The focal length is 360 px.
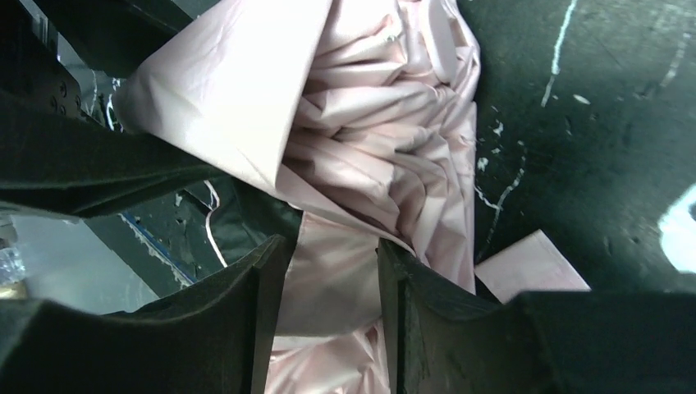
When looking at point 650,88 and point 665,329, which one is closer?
point 665,329

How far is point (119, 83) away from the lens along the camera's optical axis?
271mm

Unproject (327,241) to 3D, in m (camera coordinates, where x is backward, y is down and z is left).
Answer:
(-0.141, 0.016, 0.008)

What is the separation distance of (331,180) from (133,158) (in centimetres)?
6.4

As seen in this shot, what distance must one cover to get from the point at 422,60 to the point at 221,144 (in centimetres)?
6.4

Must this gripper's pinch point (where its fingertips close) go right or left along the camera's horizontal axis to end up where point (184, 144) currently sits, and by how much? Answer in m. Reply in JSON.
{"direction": "left", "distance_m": 0.043}

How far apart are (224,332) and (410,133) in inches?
2.95

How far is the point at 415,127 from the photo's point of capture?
0.364 feet

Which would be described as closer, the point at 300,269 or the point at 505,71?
the point at 505,71

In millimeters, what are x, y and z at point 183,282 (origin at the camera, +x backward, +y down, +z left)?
(-283, 66, 132)

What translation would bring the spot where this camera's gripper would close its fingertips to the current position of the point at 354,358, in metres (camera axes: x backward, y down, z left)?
(0.000, 0.049, -0.010)

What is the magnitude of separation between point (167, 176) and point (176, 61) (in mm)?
50

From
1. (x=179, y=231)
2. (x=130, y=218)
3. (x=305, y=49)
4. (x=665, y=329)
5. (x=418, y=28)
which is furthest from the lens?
(x=130, y=218)

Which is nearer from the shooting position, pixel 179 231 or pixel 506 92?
pixel 506 92

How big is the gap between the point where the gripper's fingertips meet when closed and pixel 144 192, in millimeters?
85

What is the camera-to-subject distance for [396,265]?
106mm

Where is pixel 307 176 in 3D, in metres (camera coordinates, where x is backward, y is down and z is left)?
(-0.111, -0.007, 0.013)

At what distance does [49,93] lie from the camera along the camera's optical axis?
12.7cm

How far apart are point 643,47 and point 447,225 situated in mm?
76

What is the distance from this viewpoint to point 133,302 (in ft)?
1.200

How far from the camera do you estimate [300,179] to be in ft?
0.355

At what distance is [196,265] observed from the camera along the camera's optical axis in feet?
0.906

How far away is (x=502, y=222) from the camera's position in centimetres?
13.3

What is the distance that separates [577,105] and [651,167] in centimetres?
2.7

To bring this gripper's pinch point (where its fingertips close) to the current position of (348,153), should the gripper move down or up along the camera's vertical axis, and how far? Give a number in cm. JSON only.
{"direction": "up", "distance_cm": 3.2}

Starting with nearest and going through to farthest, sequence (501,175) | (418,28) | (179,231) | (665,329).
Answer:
(665,329), (418,28), (501,175), (179,231)

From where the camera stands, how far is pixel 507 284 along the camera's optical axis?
5.39 inches
